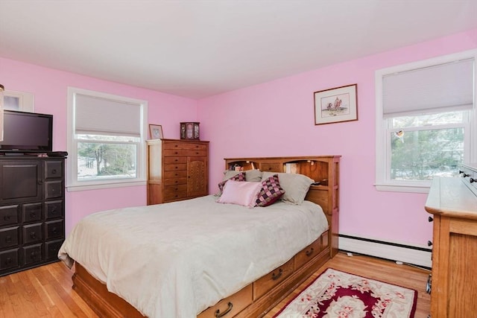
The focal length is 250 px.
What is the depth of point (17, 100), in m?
3.076
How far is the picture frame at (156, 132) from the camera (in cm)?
442.6
